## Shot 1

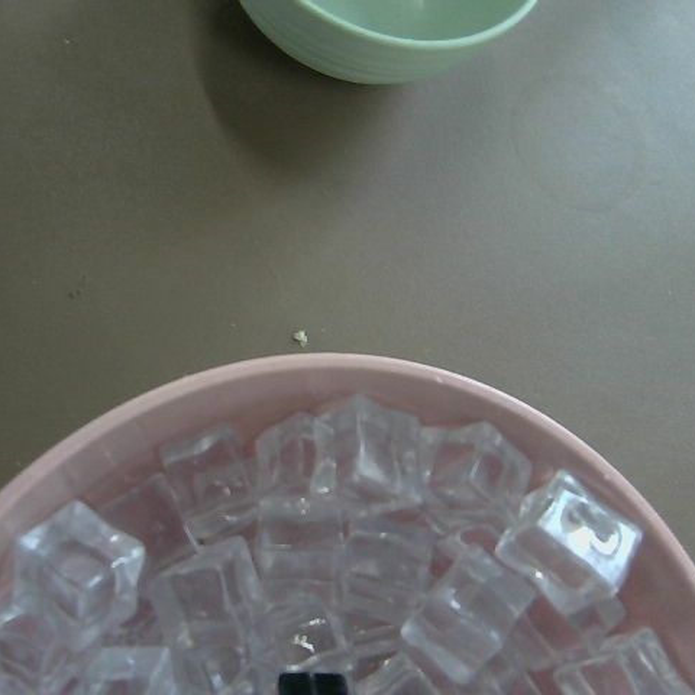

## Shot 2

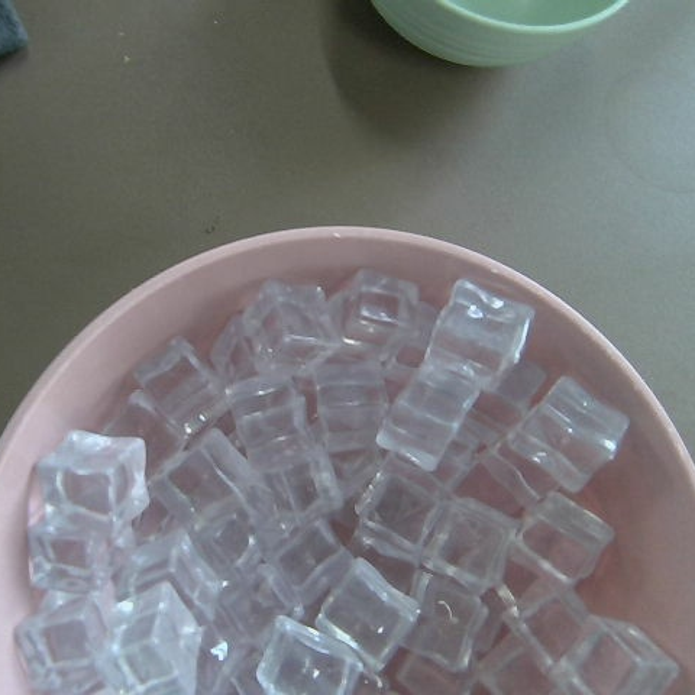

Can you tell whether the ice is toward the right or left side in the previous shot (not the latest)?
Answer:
Right.
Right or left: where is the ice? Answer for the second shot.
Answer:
Left.
